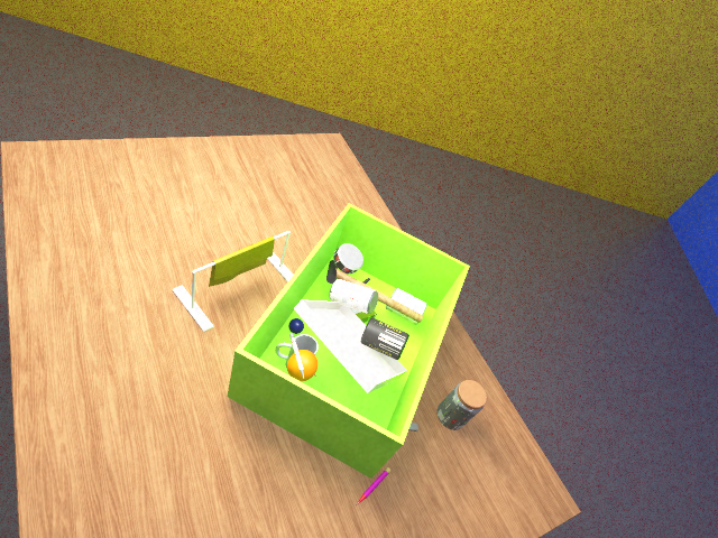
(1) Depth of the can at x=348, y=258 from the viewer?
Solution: 1.35 meters.
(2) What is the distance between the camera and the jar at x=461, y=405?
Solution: 1.20 meters.
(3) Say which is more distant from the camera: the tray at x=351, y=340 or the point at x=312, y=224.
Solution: The point at x=312, y=224.
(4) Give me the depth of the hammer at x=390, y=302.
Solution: 1.38 meters.
